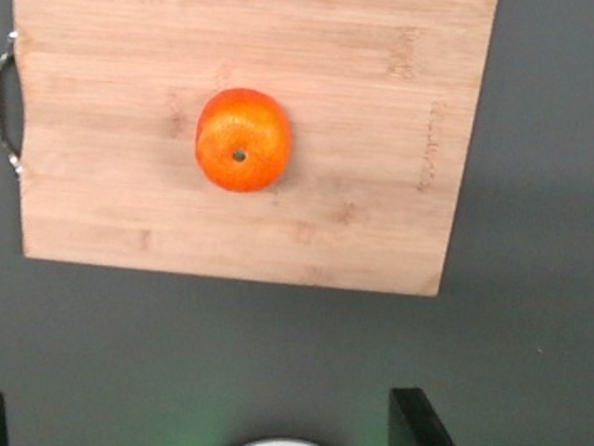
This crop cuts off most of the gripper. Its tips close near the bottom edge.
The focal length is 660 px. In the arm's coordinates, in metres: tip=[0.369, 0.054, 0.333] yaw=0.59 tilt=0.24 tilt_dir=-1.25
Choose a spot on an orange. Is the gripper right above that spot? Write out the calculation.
Orange: at (242, 135)
Going straight down, the gripper lands at: (251, 149)
Offset right in the image ≈ -0.006 m
Offset up in the image ≈ 0.009 m
Image right, in the arm's axes = (cos(yaw), sin(yaw)) = (cos(0.59), sin(0.59)) = (0.831, 0.556)
Image up, in the arm's axes = (-sin(yaw), cos(yaw)) = (-0.556, 0.831)
Move = offset right * image right + offset up * image up = -0.006 * (0.831, 0.556) + 0.009 * (-0.556, 0.831) = (-0.010, 0.004) m
New position = tip + move = (0.369, 0.054) + (-0.010, 0.004) = (0.359, 0.058) m
Length of the move = sqrt((-0.010)^2 + 0.004^2) = 0.011 m
Lined up (within 0.02 m)? 0.011 < 0.02, so yes
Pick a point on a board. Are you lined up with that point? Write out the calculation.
Board: at (132, 34)
Going straight down, the gripper lands at: (251, 149)
Offset right in the image ≈ -0.085 m
Offset up in the image ≈ 0.069 m
Image right, in the arm's axes = (cos(yaw), sin(yaw)) = (cos(0.59), sin(0.59)) = (0.831, 0.556)
Image up, in the arm's axes = (-sin(yaw), cos(yaw)) = (-0.556, 0.831)
Move = offset right * image right + offset up * image up = -0.085 * (0.831, 0.556) + 0.069 * (-0.556, 0.831) = (-0.109, 0.010) m
New position = tip + move = (0.369, 0.054) + (-0.109, 0.010) = (0.260, 0.064) m
Length of the move = sqrt((-0.109)^2 + 0.010^2) = 0.109 m
Lined up (within 0.02 m)? 0.109 >= 0.02, so no
